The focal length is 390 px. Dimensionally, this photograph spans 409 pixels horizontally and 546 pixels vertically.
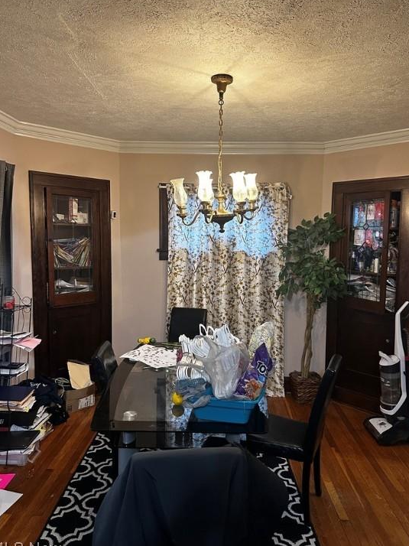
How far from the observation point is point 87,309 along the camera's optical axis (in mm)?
3921

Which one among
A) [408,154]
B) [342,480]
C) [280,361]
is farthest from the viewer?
[280,361]

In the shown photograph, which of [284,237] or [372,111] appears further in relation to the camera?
[284,237]

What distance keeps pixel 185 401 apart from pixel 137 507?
0.79 metres

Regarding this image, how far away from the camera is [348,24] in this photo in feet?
5.52

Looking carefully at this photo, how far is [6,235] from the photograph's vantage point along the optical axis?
3216 millimetres

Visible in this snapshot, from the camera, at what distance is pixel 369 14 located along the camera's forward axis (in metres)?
1.60

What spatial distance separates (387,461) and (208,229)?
2.48 metres

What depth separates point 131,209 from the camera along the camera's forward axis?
4.08m

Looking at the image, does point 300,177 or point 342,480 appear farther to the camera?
point 300,177

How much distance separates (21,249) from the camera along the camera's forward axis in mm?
3412

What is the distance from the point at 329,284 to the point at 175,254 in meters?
1.51

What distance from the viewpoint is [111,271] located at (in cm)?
408

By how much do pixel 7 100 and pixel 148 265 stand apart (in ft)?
6.42

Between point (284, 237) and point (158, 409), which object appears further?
point (284, 237)

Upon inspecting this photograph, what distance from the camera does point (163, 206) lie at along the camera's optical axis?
13.2 feet

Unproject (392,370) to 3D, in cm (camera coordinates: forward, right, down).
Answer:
(312, 150, 78)

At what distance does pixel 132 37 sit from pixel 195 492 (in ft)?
6.25

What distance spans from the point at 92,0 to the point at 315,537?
2.77 m

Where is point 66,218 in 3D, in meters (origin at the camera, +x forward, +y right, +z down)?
(3.72, -1.31, -0.52)

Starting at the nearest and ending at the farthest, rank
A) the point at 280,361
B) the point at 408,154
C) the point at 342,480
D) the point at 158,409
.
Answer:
1. the point at 158,409
2. the point at 342,480
3. the point at 408,154
4. the point at 280,361

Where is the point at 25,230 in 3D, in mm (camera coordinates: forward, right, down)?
(3435, -1567, -372)

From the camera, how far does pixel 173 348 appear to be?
9.98ft
